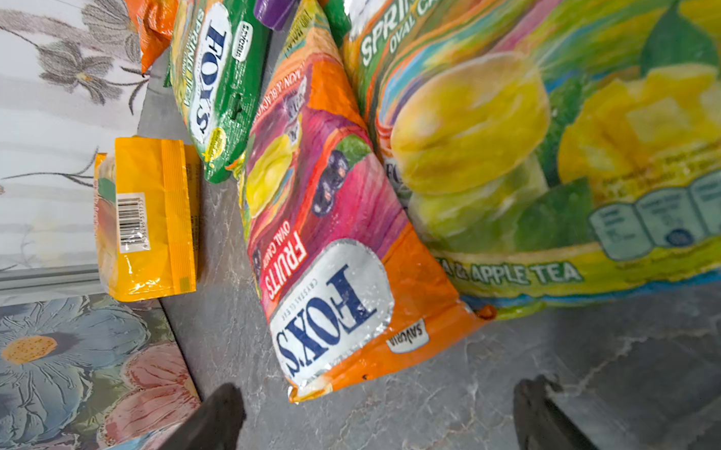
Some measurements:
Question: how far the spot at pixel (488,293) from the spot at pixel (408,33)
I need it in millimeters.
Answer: roughly 77 mm

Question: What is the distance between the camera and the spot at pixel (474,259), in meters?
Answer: Approximately 0.096 m.

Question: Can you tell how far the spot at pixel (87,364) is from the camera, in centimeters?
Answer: Estimated at 34.2 cm.

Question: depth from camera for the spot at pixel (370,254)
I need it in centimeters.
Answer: I'd estimate 11.8 cm.

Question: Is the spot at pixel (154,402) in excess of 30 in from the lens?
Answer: no

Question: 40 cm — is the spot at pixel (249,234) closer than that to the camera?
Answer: yes

